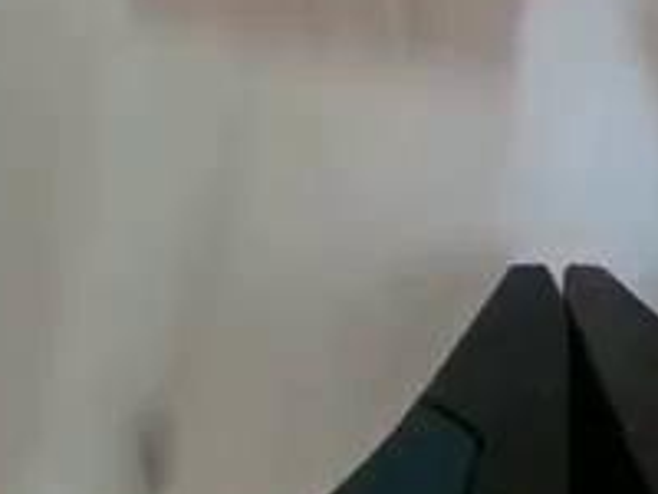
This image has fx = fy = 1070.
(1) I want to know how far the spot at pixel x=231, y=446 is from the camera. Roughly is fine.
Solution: About 0.13 m
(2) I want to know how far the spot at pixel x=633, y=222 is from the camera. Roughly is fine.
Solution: About 0.13 m
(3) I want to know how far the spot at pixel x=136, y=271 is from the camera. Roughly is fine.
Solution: About 0.13 m
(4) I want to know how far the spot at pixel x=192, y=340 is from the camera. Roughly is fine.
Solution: About 0.13 m
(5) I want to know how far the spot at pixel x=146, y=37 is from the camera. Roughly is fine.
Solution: About 0.13 m
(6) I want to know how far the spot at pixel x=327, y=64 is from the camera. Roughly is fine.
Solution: About 0.13 m
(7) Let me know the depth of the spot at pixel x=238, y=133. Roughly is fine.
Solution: About 0.13 m
